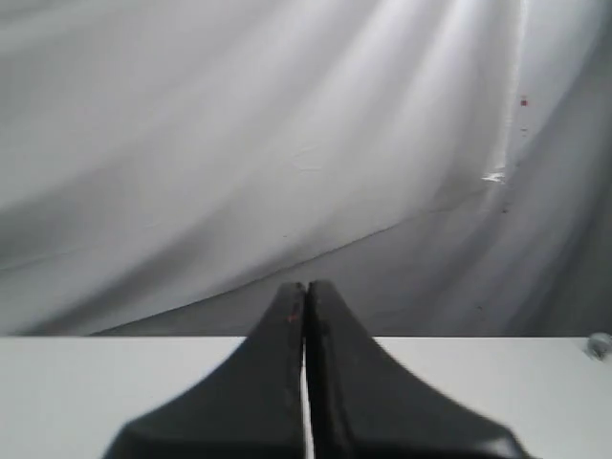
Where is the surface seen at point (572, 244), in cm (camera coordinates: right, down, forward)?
(64.8, 8.7, 115.1)

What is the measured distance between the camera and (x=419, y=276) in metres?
1.072

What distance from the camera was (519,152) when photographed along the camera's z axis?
101.2 cm

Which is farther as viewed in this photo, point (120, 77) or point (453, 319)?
point (453, 319)

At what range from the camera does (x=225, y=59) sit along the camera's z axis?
0.742 metres

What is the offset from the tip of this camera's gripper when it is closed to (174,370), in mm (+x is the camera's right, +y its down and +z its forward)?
(-176, 186, 517)

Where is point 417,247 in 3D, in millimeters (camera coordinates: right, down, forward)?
(249, 86, 1037)

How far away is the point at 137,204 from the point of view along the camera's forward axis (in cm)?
79.6

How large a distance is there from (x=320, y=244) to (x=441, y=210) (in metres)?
0.277

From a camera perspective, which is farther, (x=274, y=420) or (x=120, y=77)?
(x=120, y=77)

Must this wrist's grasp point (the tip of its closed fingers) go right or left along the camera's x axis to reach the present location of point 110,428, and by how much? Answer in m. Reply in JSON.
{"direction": "left", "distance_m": 0.220}

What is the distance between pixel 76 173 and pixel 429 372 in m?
0.616

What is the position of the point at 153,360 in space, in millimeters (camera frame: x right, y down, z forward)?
(-207, 210, 651)

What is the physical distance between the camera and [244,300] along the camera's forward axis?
3.140 ft

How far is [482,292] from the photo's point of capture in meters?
1.140

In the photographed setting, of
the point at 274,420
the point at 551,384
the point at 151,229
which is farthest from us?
the point at 151,229

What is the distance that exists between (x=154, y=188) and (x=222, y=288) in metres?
0.247

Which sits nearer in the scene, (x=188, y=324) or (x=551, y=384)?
(x=551, y=384)

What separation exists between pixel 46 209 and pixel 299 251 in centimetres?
45.1

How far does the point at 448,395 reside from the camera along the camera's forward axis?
64.6cm

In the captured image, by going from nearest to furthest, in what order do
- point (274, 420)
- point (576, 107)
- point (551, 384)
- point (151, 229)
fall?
point (274, 420), point (551, 384), point (151, 229), point (576, 107)

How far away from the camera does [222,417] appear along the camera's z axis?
0.060 m

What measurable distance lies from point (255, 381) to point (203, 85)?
72.7 cm

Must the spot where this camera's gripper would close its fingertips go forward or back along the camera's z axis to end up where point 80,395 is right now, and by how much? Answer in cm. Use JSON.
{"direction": "forward", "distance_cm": 46.0}

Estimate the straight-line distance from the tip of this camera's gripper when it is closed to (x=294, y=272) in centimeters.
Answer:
85.0

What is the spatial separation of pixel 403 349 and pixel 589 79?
704 millimetres

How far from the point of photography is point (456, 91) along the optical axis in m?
0.905
